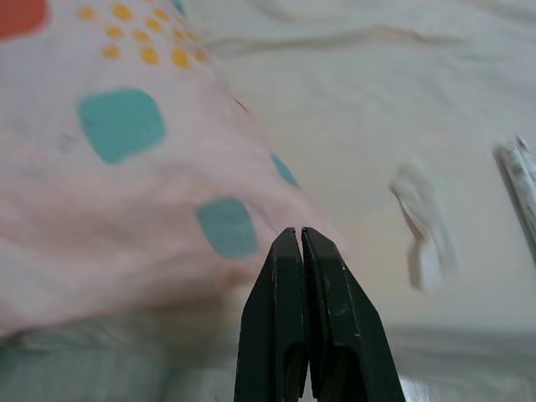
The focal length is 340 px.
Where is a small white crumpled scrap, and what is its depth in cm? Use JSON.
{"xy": [422, 226], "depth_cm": 30.7}
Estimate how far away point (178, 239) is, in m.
0.200
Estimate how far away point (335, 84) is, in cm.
37.4
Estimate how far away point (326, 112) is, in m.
0.359
